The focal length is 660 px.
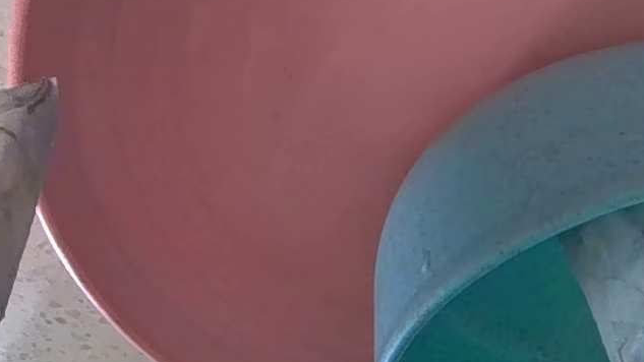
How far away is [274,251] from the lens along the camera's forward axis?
0.171 m

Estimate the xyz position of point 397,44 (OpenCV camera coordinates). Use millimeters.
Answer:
(16, -30, 144)

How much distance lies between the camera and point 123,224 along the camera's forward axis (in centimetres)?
14.9

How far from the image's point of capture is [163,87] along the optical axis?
14.3cm

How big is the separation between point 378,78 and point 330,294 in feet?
0.203

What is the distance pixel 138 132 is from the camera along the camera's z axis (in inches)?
5.70

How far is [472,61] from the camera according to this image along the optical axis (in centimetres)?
14.6

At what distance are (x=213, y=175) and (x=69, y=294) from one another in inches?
3.07

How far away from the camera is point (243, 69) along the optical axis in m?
0.146

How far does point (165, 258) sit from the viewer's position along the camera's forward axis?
15.8 centimetres

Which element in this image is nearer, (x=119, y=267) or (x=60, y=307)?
(x=119, y=267)

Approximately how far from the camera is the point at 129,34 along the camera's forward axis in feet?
0.438

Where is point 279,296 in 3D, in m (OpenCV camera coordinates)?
(-0.011, 0.030, 0.175)

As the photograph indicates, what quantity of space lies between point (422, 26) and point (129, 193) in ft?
0.246

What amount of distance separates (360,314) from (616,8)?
9.6cm

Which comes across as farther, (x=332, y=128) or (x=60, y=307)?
(x=60, y=307)

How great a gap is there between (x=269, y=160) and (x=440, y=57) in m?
0.046

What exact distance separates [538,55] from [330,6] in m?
0.046

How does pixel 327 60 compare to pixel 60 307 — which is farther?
pixel 60 307

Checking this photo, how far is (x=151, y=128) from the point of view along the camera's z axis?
0.478ft

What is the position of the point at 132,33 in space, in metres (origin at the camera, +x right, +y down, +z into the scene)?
(-0.039, -0.031, 0.134)
